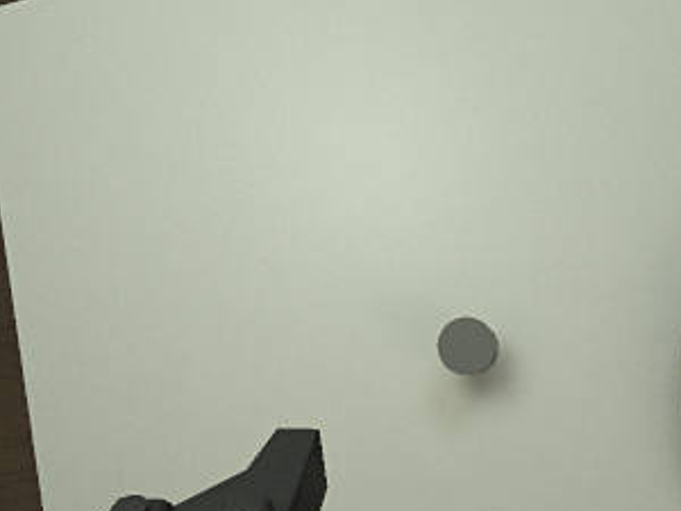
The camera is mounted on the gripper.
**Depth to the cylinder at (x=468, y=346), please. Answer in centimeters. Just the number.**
32.3

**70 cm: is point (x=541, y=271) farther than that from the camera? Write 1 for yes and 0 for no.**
0

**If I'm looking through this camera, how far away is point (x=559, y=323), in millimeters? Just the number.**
336

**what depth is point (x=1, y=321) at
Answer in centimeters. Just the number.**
142.5

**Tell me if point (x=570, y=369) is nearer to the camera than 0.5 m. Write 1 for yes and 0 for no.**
1

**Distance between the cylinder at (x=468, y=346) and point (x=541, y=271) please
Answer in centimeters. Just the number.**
6.1

